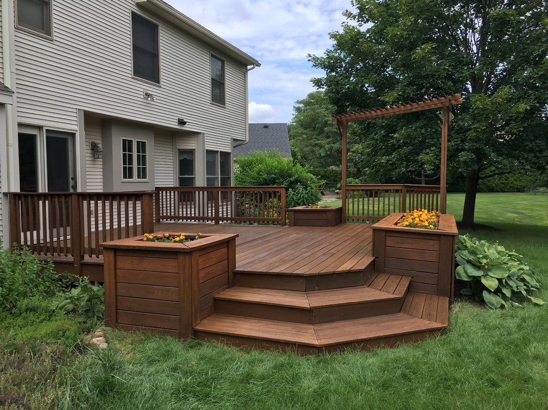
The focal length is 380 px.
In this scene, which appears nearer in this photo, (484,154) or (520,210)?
(484,154)

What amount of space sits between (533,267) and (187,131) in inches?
303

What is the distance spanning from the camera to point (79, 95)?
6.44m

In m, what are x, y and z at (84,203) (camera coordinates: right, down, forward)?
(-3.16, -0.02, 6.38)

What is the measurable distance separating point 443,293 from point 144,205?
3.21 metres

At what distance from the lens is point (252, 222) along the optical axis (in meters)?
8.79

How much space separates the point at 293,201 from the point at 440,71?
4.93 metres

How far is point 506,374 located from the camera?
2420mm

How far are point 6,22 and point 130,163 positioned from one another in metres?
3.55

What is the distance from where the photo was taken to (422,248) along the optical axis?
396 cm

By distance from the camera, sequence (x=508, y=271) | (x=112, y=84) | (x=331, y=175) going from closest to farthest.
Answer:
(x=508, y=271) < (x=112, y=84) < (x=331, y=175)

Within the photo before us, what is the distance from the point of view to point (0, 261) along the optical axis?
3.83 m

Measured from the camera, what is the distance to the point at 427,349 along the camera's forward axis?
2.79 m

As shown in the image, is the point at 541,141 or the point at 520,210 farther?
the point at 520,210

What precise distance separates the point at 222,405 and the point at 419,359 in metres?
1.37

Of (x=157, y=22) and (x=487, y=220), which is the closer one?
(x=157, y=22)

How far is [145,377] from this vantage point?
231cm

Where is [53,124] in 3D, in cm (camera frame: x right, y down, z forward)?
(-341, -125, 591)

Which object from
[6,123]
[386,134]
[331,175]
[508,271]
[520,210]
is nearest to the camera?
[508,271]

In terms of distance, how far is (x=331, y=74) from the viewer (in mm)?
9234

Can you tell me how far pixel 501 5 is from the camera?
7.89 metres

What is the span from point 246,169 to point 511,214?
880cm

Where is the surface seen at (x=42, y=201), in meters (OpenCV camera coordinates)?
(-2.72, -0.04, 4.50)
